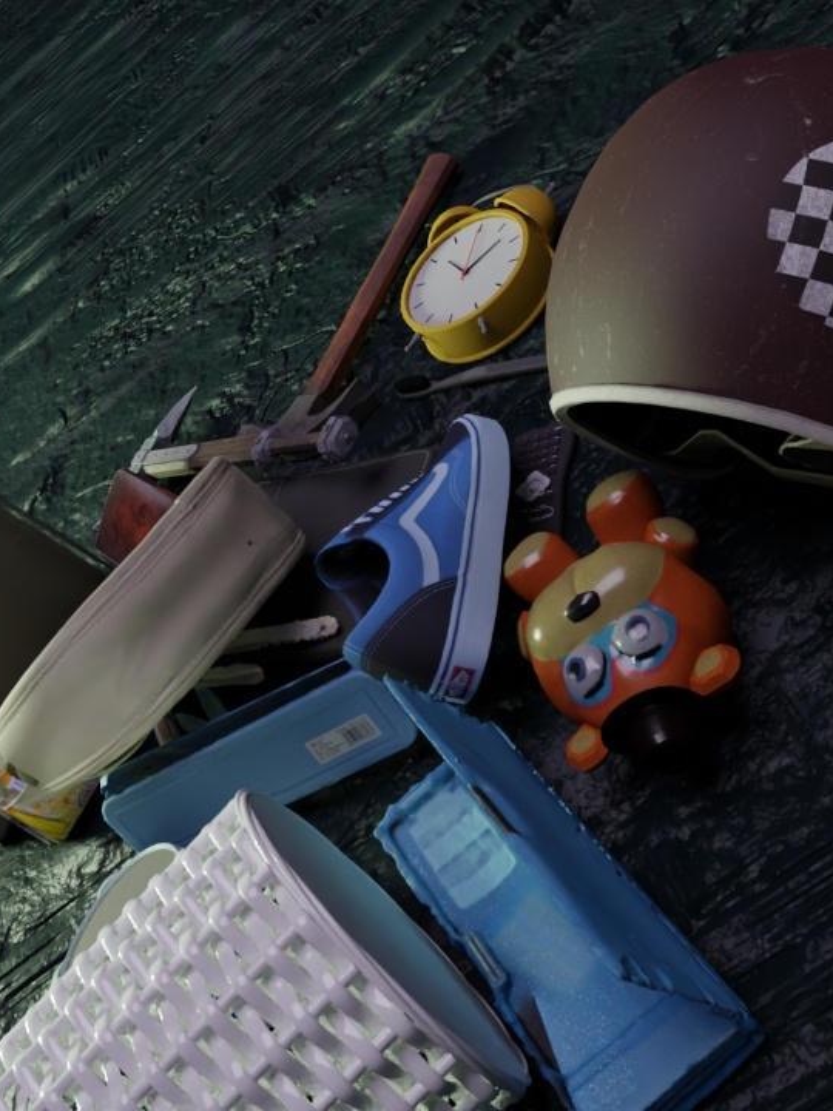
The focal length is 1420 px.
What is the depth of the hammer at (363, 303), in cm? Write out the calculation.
Edge pixels: (457, 167), (266, 447)
Actual size parallel to the image plane: about 26.9 cm
Size in the image = sqrt((457 - 266)^2 + (447 - 167)^2) = 339 px
Depth = focal length * actual size / size in the image = 1420 * 26.9 / 339 = 112.7 cm
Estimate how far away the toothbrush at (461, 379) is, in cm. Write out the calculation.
Edge pixels: (394, 390), (546, 365)
Actual size parallel to the image plane: about 10.7 cm
Size in the image = sqrt((546 - 394)^2 + (390 - 365)^2) = 154 px
Depth = focal length * actual size / size in the image = 1420 * 10.7 / 154 = 98.7 cm
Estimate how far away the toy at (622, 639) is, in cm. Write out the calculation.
Edge pixels: (589, 495), (696, 757)
Actual size parallel to the image plane: about 14.5 cm
Size in the image = sqrt((696 - 589)^2 + (757 - 495)^2) = 283 px
Depth = focal length * actual size / size in the image = 1420 * 14.5 / 283 = 72.8 cm
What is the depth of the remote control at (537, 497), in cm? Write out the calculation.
Edge pixels: (527, 431), (521, 553)
Actual size parallel to the image plane: about 7.6 cm
Size in the image = sqrt((527 - 521)^2 + (553 - 431)^2) = 122 px
Depth = focal length * actual size / size in the image = 1420 * 7.6 / 122 = 88.5 cm
